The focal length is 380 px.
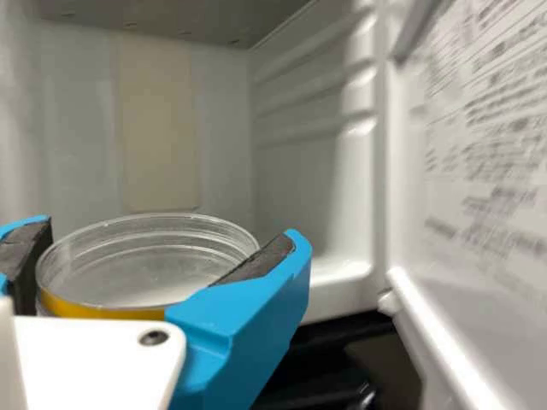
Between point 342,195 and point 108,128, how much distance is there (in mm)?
269

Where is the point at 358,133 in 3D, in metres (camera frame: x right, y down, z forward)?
(0.071, -0.059, 0.321)

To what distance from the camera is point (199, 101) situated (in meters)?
0.47

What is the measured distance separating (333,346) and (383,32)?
0.25m

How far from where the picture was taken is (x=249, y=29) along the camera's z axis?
0.44 m

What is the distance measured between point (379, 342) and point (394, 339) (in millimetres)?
14

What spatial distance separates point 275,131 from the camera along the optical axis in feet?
1.47

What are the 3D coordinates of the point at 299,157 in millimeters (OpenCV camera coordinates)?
(28, -49, 406)

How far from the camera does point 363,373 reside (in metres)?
0.31

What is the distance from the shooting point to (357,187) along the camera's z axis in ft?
1.07

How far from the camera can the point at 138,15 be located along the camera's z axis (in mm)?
402

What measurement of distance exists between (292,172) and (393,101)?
0.490 feet

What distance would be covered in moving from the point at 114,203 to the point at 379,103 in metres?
0.30

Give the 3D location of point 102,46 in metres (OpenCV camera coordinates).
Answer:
(-0.184, -0.170, 0.418)

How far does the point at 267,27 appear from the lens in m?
0.43

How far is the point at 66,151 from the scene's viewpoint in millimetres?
408

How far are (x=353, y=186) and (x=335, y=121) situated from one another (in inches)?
2.47

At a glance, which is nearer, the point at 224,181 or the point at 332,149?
the point at 332,149

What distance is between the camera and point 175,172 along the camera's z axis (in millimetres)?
471

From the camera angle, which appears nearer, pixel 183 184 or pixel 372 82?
pixel 372 82

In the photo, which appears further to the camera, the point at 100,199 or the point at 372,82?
the point at 100,199
